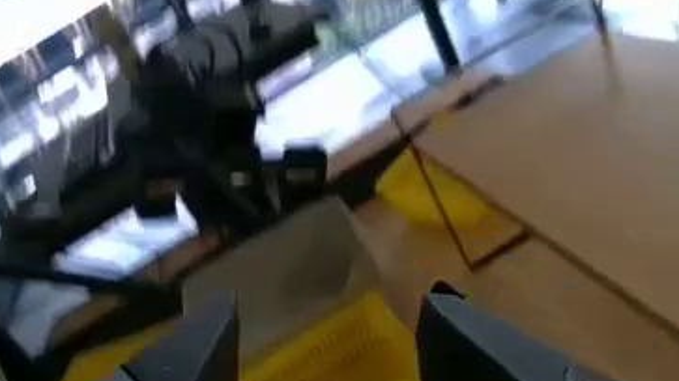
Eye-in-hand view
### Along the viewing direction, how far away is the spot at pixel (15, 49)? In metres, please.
I'd say 3.229 m.

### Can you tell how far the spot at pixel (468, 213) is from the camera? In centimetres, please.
67.1 cm or so.

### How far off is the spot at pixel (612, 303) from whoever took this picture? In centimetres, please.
About 50.7 cm.

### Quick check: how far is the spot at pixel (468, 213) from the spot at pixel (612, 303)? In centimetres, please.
It comes to 19.4 cm.

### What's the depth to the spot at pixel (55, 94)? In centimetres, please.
That's 334.5 cm.

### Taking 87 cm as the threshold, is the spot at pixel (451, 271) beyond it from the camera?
no

